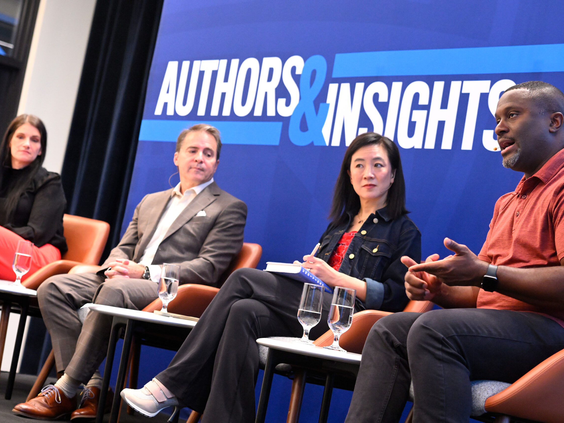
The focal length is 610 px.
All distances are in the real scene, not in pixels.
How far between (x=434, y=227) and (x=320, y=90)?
1146 mm

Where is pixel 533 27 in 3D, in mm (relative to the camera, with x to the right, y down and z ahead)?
(1279, -935, 3081)

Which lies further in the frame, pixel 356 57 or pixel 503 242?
pixel 356 57

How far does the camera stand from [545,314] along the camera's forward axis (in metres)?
1.87

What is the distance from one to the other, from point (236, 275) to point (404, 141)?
1397mm

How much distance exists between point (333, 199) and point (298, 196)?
1.98 ft

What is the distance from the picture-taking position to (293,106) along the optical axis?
12.6 feet

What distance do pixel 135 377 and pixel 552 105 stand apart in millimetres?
2683

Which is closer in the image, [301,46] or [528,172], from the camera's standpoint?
[528,172]

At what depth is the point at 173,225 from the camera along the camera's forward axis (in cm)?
355

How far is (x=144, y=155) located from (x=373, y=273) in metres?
2.39

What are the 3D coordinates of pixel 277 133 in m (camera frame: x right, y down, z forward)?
(-0.03, -0.50, 3.87)

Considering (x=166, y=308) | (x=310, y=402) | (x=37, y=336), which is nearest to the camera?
(x=166, y=308)

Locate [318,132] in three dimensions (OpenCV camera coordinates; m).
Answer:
(0.22, -0.48, 3.69)

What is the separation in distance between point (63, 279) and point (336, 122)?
1787mm

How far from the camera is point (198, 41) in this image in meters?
4.42

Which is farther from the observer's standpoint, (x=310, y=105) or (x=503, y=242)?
(x=310, y=105)

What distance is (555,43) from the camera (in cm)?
301

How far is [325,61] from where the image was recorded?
3.75m

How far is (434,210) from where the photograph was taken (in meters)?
3.21

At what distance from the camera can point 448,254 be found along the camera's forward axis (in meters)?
3.09

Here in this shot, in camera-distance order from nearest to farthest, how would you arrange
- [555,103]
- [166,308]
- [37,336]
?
[555,103]
[166,308]
[37,336]

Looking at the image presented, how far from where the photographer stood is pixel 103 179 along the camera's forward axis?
15.9ft
